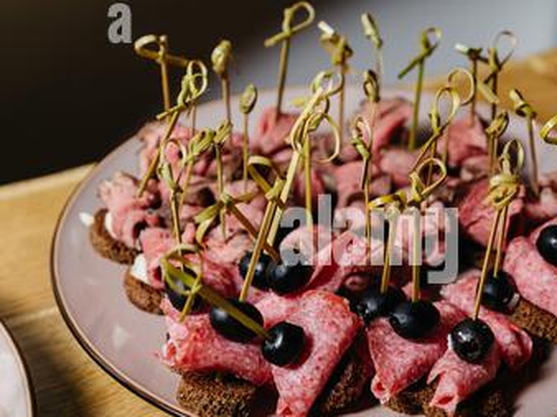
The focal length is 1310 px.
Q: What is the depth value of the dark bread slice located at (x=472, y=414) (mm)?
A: 533 millimeters.
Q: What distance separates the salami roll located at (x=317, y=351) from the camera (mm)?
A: 540 millimeters.
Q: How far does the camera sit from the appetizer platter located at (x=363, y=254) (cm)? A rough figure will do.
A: 58 centimeters.
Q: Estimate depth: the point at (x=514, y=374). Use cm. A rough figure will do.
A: 56 centimeters.
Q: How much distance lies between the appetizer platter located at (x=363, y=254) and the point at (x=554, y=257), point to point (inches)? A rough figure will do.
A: 3 inches.
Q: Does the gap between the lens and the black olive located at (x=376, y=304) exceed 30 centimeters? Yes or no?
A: Yes.
